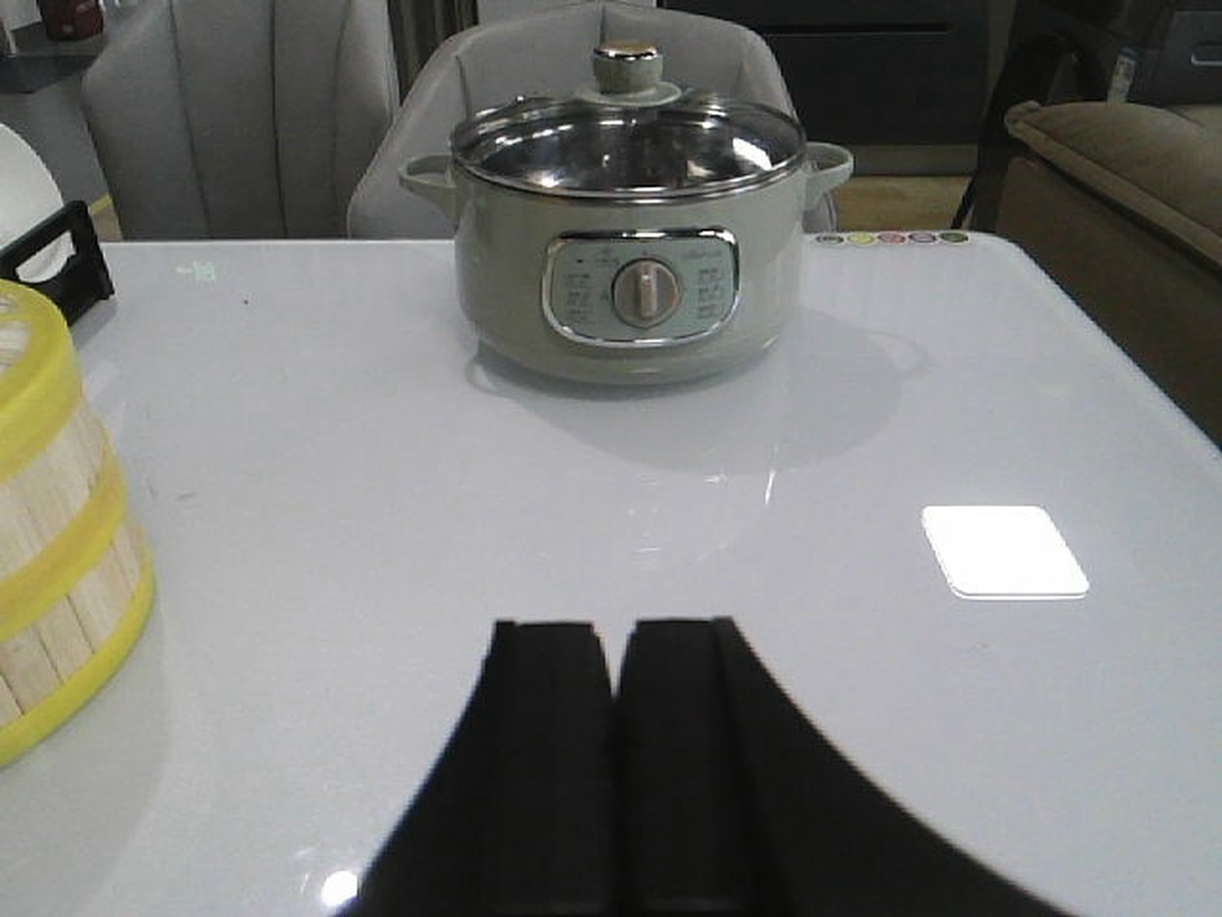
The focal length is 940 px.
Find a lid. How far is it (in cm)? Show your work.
Location: (638, 138)
Edges: (468, 121), (795, 121)
Span in the image = 795 - 468 = 327 px
True span ≈ 22.5 cm
Distance = focal length * true span / span in the image = 940 * 22.5 / 327 = 64.7 cm
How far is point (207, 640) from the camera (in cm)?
44.3
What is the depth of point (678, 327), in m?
0.575
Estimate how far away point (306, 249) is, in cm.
84.8
